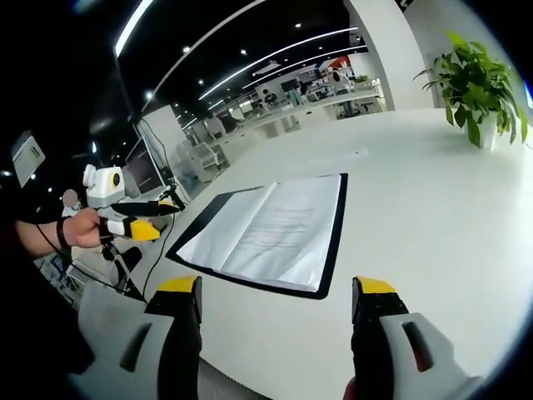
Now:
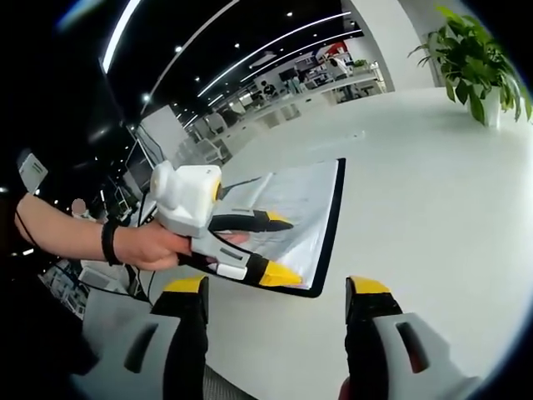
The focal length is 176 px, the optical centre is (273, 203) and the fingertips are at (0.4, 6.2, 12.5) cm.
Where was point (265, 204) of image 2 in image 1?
[270, 212]
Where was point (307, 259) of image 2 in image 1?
[313, 264]
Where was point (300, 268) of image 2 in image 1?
[307, 272]
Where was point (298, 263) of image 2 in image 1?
[305, 267]
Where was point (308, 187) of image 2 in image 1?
[313, 199]
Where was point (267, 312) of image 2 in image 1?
[273, 313]
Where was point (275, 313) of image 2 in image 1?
[278, 314]
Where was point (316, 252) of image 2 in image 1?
[322, 257]
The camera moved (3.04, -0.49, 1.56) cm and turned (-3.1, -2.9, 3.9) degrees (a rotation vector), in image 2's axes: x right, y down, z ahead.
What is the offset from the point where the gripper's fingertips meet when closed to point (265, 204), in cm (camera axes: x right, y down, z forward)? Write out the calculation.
Match in image 1: (270, 212)
Lens distortion: small
Corrected for the turn = (270, 212) rotated by (3.1, 2.9, -3.9) degrees = (279, 202)
Disparity in x = 279 − 265 = 14 px
Pixels from centre = 279 − 273 = 6 px
Depth = (focal length × move right − pixels from centre × move ahead) / disparity = (176 × 3.04 − 6 × 1.56) / 14 = (535.04 − 9.36) / 14 = 525.68 / 14 = 37.5 cm
Right of the camera = (x − centre x) × depth / focal length = (265 − 273) × 37.5 / 176 = -1.7 cm
Down from the camera = (y − centre y) × depth / focal length = (204 − 203) × 37.5 / 176 = 0.2 cm
From the fingertips = (right, down, depth) − fingertips = (-1.7, 0.2, 37.5) − (0.4, 6.2, 12.5) = (-2.1, -6.0, 25.0) cm
If I closed now, would that point be between the fingertips? no
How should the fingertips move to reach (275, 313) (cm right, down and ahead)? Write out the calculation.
Match in image 1: (278, 314)
Lens distortion: too large to triangulate
Depth by eye ≈ 19.0 cm
Right of the camera ≈ 0.3 cm
Down from the camera ≈ 13.8 cm
From the fingertips = (right, down, depth) − fingertips = (0.3, 13.8, 19.0) − (0.4, 6.2, 12.5) = (-0.1, 7.6, 6.5) cm
If I closed now, would that point be between the fingertips? no
